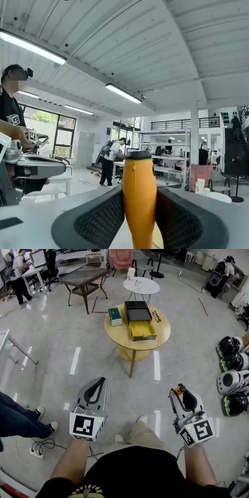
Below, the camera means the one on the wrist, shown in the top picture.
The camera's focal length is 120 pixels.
Prompt: I'm trying to tell which is farther from the camera, pixel x=195, y=89 or pixel x=111, y=92.
a. pixel x=111, y=92
b. pixel x=195, y=89
Response: a. pixel x=111, y=92

Prompt: Check if pixel x=138, y=74 is closer to camera than pixel x=196, y=79.
a. Yes
b. No
Response: b. No

Prompt: What is the Euclidean distance between pixel x=160, y=56 and pixel x=219, y=179?
a. 3.09 metres
b. 5.28 metres
Response: a. 3.09 metres

Prompt: Measure pixel x=138, y=74 to pixel x=111, y=92, straight line.
a. 1.38 metres
b. 0.77 metres
Response: a. 1.38 metres

